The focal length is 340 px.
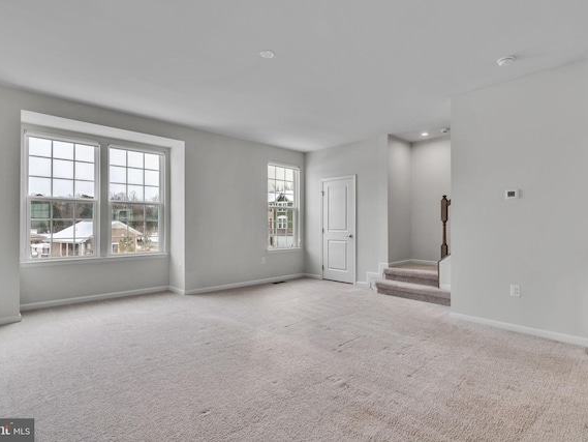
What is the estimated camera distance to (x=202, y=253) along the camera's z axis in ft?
18.6

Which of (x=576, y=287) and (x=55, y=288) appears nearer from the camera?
(x=576, y=287)

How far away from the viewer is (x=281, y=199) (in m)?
7.10

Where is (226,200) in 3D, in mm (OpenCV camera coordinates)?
(-1207, -370, 6045)

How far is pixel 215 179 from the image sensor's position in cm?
588

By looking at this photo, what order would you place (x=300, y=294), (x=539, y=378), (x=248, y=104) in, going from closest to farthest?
(x=539, y=378) < (x=248, y=104) < (x=300, y=294)

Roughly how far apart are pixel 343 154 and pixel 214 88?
335 cm

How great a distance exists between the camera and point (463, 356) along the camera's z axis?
2.99 metres

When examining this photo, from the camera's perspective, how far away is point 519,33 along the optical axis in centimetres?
273

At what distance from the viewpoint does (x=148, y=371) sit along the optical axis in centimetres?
270

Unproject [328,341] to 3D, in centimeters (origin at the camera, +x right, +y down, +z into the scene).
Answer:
(34, 120, 337)

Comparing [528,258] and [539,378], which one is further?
[528,258]

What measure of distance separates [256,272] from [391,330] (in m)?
3.33

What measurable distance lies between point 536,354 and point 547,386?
0.67m

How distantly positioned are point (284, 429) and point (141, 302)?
371 centimetres

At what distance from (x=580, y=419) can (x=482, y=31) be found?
111 inches

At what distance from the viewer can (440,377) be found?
259cm

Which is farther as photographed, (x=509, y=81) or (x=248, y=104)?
(x=248, y=104)

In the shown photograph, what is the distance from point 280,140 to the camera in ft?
20.7

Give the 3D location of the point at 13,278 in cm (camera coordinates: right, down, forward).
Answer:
(-331, 68, 397)

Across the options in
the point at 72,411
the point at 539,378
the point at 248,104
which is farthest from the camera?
the point at 248,104

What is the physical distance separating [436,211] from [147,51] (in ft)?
17.5

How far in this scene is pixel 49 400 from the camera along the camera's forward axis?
2253 mm
